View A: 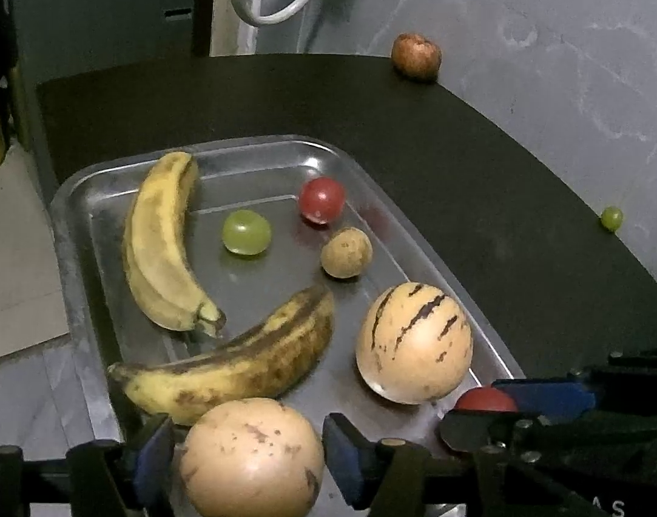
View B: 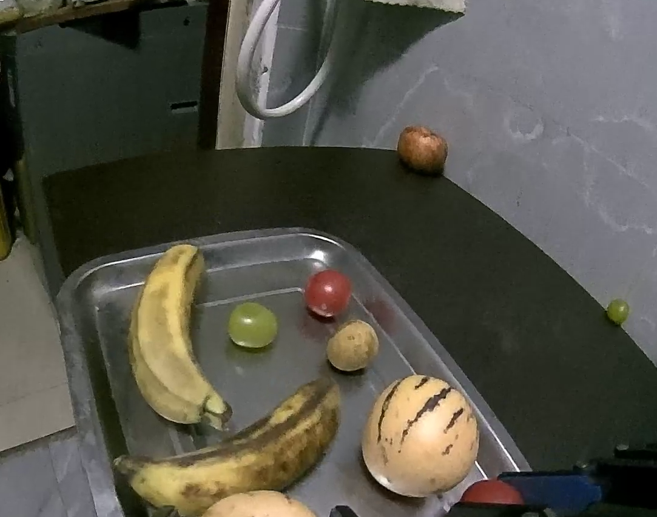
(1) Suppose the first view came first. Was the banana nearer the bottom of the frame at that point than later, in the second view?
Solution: no
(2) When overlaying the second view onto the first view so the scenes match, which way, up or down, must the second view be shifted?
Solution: up
